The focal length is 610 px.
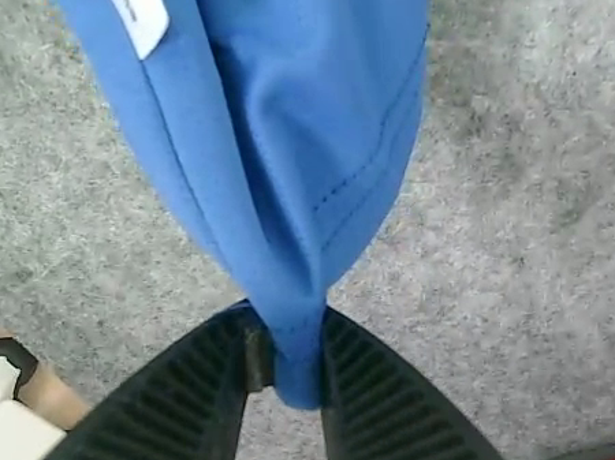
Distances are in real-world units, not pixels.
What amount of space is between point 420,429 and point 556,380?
173 mm

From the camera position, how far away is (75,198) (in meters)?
0.220

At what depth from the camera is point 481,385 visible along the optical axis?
0.249 m

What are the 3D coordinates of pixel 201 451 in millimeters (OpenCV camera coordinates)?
(-15, 32, 92)

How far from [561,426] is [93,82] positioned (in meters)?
0.224

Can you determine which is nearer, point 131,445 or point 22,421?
point 131,445

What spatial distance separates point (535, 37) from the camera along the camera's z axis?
0.183 m

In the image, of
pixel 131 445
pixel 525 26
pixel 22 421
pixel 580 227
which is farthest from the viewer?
pixel 22 421

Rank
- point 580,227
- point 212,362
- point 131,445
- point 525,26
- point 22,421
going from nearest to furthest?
1. point 131,445
2. point 212,362
3. point 525,26
4. point 580,227
5. point 22,421

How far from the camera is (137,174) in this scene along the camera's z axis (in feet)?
0.702

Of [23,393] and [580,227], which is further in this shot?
[23,393]

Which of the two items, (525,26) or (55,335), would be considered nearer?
(525,26)

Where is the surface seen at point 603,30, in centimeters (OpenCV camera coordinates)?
(8.9, -6.0, 18.1)

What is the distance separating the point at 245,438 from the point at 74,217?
11.9 cm

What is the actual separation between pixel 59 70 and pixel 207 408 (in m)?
0.141

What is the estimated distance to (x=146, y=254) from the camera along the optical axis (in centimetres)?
22.9

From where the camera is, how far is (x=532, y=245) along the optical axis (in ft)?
0.712

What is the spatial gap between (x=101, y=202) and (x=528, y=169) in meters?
0.148

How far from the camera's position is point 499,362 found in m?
0.243

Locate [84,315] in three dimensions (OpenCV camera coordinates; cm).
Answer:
(-8.7, 3.3, 24.4)

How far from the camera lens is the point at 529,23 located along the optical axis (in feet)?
0.596

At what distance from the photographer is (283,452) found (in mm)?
273

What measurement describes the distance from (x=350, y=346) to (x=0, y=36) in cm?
15.3
